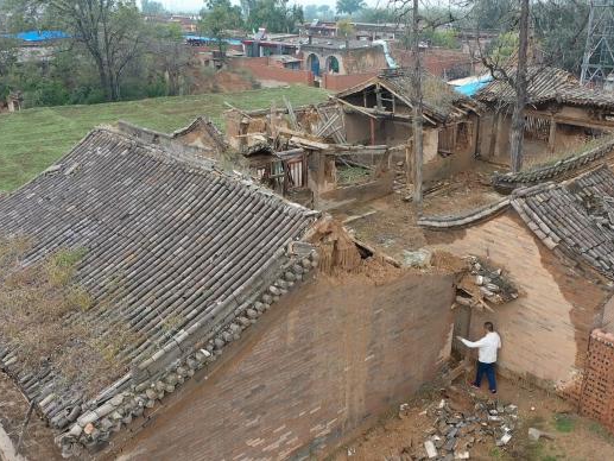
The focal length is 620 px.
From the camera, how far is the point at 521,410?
11.1 metres

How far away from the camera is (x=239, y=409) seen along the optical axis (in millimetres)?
8528

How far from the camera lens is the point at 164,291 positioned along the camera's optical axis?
910cm

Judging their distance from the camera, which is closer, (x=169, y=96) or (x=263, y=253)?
(x=263, y=253)

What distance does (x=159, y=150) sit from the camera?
1271 cm

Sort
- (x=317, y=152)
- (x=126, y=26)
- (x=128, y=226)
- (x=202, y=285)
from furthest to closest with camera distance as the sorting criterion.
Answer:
(x=126, y=26)
(x=317, y=152)
(x=128, y=226)
(x=202, y=285)

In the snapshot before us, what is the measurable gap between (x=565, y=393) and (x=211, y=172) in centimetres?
749

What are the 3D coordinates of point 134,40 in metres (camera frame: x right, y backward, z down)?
(-12.59, -45.48, -13.85)

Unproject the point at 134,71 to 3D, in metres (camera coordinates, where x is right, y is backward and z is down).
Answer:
(-13.21, -47.75, -12.17)

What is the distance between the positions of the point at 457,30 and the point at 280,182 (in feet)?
29.7

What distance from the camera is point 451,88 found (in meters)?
24.7

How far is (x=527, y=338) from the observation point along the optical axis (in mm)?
11326

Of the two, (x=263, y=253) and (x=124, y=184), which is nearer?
(x=263, y=253)

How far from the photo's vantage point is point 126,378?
7.66m

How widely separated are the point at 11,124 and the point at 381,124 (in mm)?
24580

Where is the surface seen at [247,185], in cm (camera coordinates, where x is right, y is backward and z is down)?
(-100, -1041, -75)

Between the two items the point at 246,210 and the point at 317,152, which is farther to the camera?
the point at 317,152

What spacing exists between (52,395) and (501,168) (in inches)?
794

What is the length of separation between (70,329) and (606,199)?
996 cm

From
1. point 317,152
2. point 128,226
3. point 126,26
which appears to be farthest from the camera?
point 126,26

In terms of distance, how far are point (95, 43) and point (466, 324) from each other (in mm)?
39652

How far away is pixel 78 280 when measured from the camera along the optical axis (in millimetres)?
10037

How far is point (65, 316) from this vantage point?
930 cm
